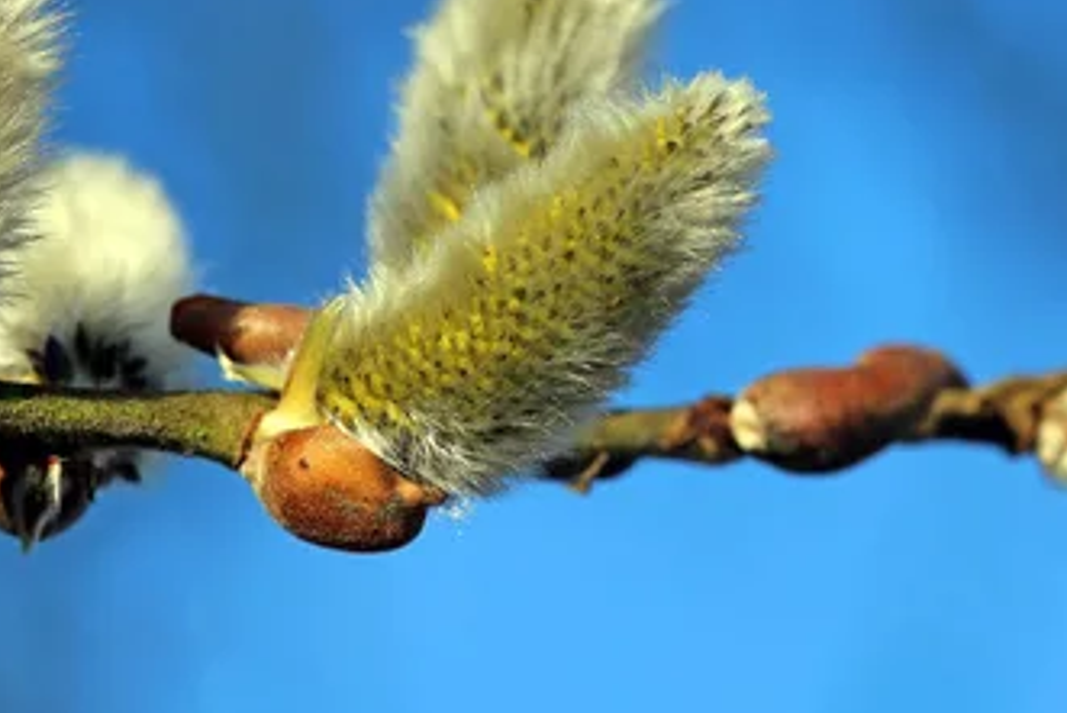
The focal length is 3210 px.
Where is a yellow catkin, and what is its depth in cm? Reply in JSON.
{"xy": [536, 288], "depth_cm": 13.7}
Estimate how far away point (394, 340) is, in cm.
14.3
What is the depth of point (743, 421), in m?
0.160
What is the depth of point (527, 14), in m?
0.170
